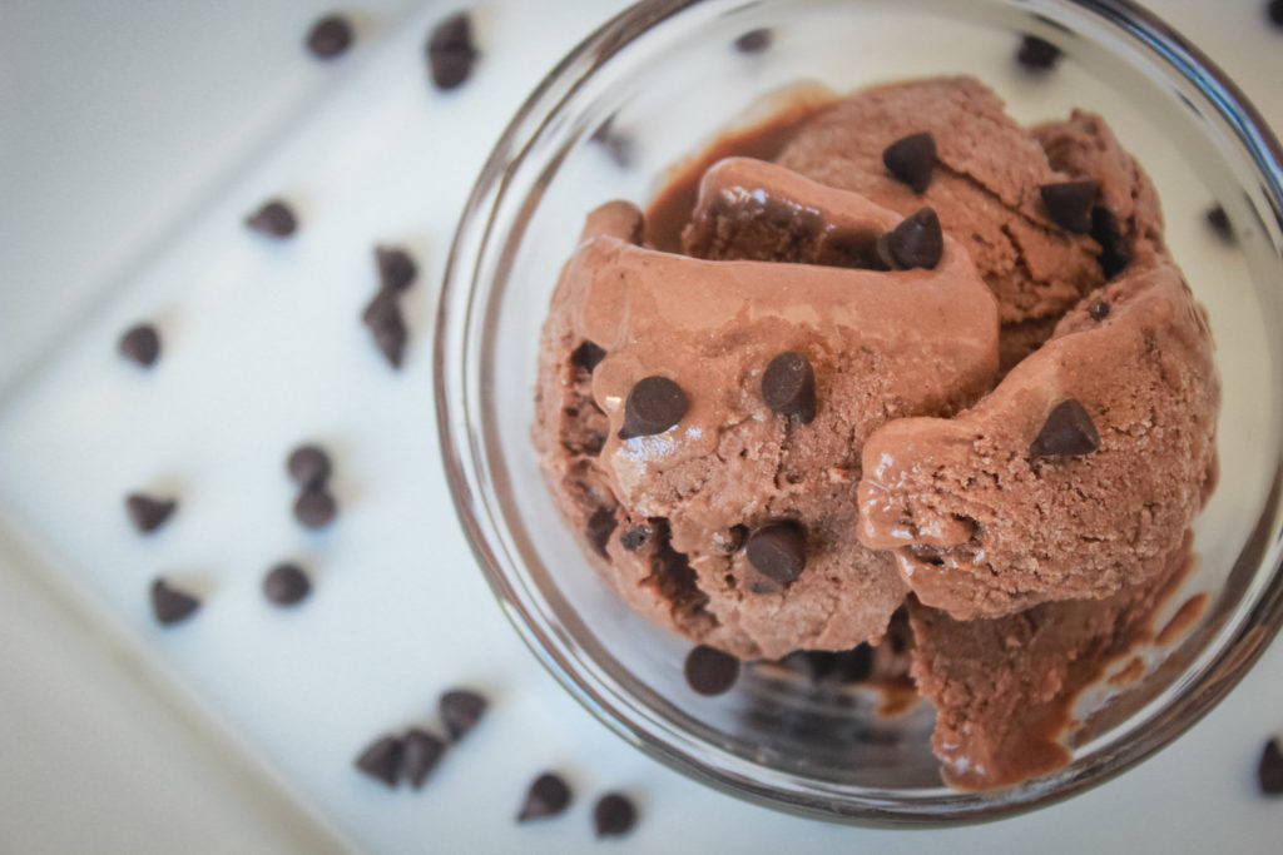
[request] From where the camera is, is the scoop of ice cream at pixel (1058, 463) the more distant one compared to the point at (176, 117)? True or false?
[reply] False.
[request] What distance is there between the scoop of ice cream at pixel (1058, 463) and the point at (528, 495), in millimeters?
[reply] 87 mm.
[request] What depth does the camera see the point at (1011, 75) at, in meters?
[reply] 0.216 m.
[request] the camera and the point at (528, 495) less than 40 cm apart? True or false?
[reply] True.
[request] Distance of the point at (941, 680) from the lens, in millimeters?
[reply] 180 mm.
